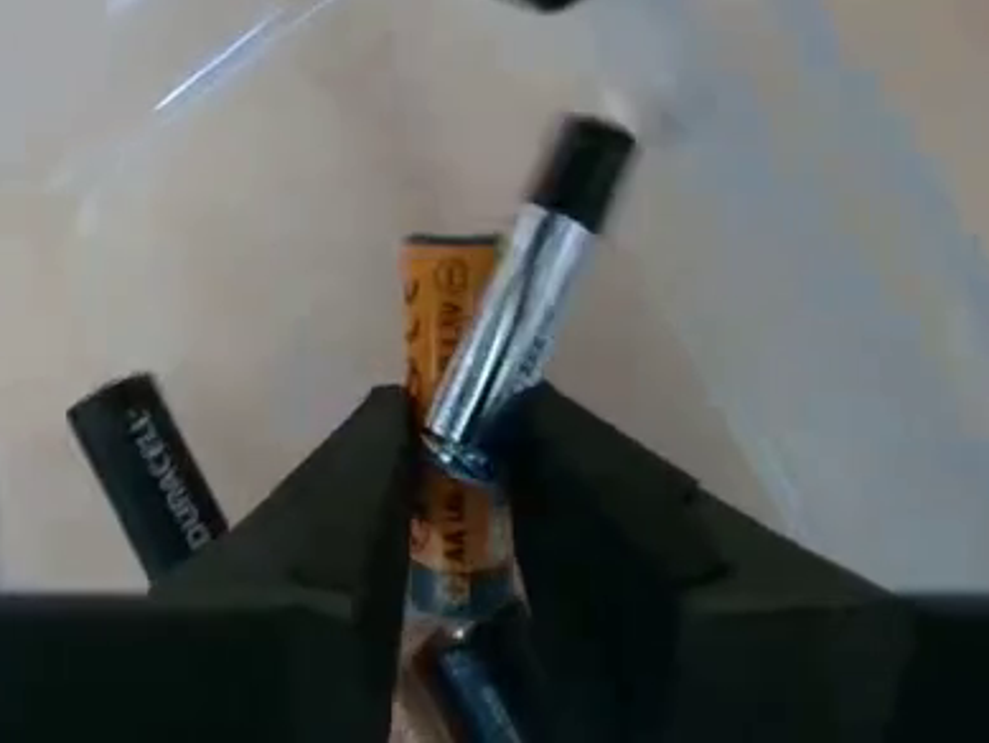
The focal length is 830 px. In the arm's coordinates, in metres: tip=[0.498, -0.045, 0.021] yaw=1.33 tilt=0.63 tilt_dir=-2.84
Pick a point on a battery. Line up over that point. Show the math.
Battery: pixel (507, 347)
Spot straight below the gripper: (468, 425)
Offset right in the picture ≈ 0.009 m
Offset up in the picture ≈ 0.008 m
Picture right, in the arm's axes = (cos(yaw), sin(yaw)) = (cos(1.33), sin(1.33)) = (0.238, 0.971)
Picture up, in the arm's axes = (-sin(yaw), cos(yaw)) = (-0.971, 0.238)
Move = offset right * picture right + offset up * picture up = 0.009 * (0.238, 0.971) + 0.008 * (-0.971, 0.238) = (-0.006, 0.011) m
New position = tip + move = (0.498, -0.045) + (-0.006, 0.011) = (0.492, -0.034) m
Distance to move = sqrt((-0.006)^2 + 0.011^2) = 0.013 m
Already lined up (within 0.02 m)? 0.013 < 0.02, so yes
